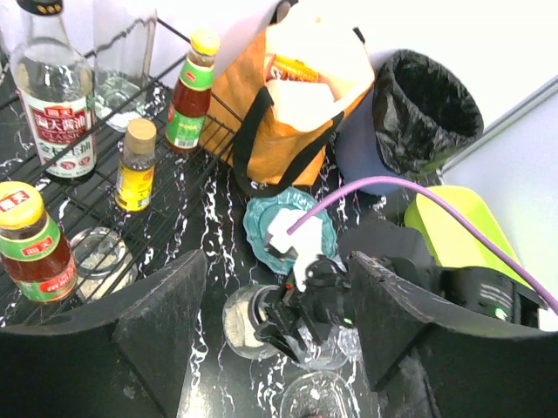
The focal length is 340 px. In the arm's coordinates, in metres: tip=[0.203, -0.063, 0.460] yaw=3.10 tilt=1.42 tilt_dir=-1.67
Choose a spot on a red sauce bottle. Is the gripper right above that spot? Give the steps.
Red sauce bottle: pixel (190, 100)
Where the gripper would land: (157, 366)
Error right in the image ≈ -0.041 m (measured parallel to the ground, though from here the point appears right of the landing spot)
Error up in the image ≈ 0.296 m
Image right, in the arm's axes = (cos(yaw), sin(yaw)) = (cos(3.10), sin(3.10)) = (-0.999, 0.042)
Image up, in the arm's axes = (-sin(yaw), cos(yaw)) = (-0.042, -0.999)
Move = error right * image right + error up * image up = -0.041 * (-0.999, 0.042) + 0.296 * (-0.042, -0.999) = (0.029, -0.297) m
Target = tip + move = (0.203, -0.063) + (0.029, -0.297) = (0.232, -0.360) m
Length of the move = sqrt(0.029^2 + (-0.297)^2) = 0.298 m
Lined up (within 0.02 m)? 0.298 >= 0.02, so no
